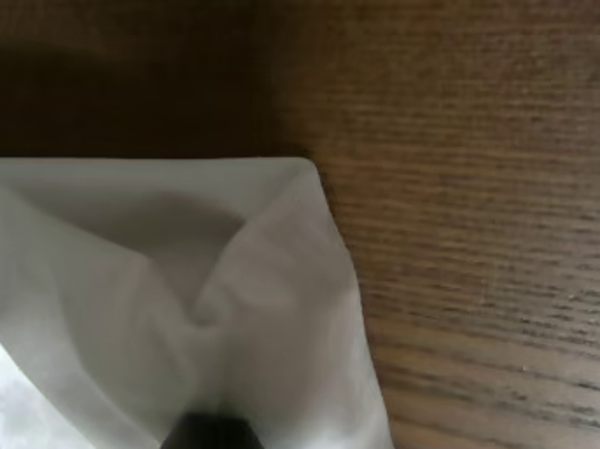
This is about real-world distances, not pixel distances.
distance from point (x=60, y=332) to point (x=55, y=159) is roughly 1.7 inches
From the lens, point (x=228, y=77) is about 4.9 inches away.
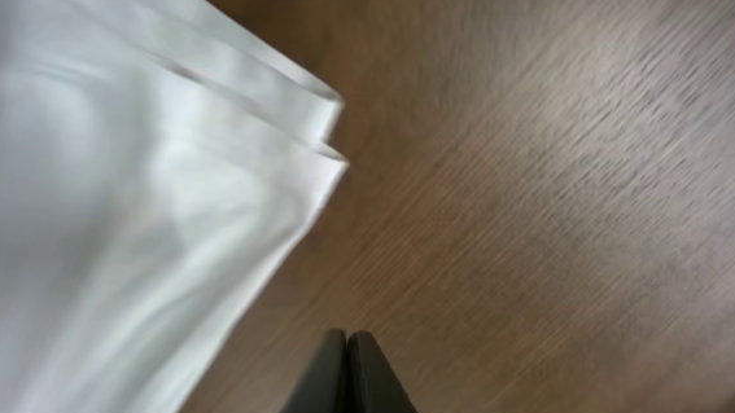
distance from point (x=652, y=297) to point (x=622, y=238) is roughly 1.5 inches
From the lens, point (x=607, y=152) is about 6.3 inches away.
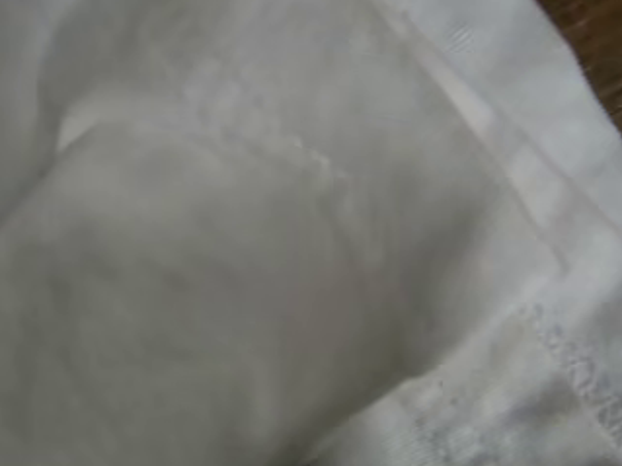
distance from point (x=12, y=94) to point (x=59, y=316) is roughly 1.3 inches
From the lens, point (x=12, y=94) is about 3.6 inches away.
